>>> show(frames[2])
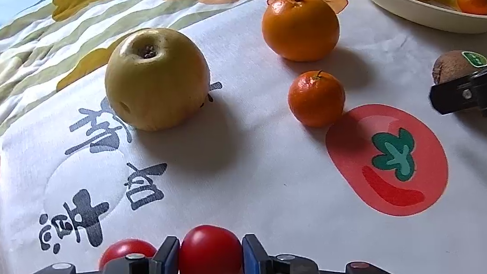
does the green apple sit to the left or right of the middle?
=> Left
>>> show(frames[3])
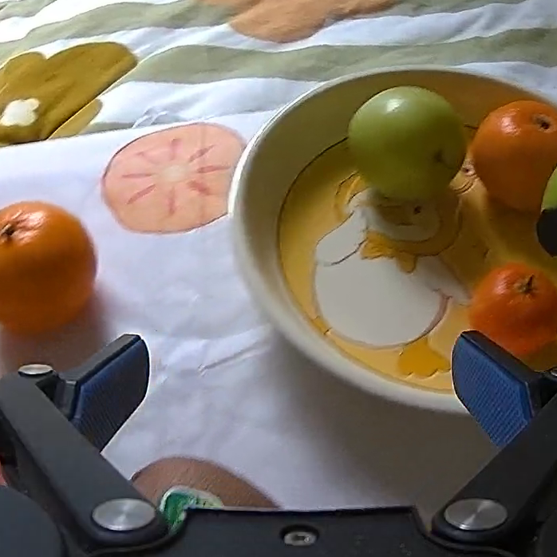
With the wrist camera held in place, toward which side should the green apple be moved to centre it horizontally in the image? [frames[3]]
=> Left
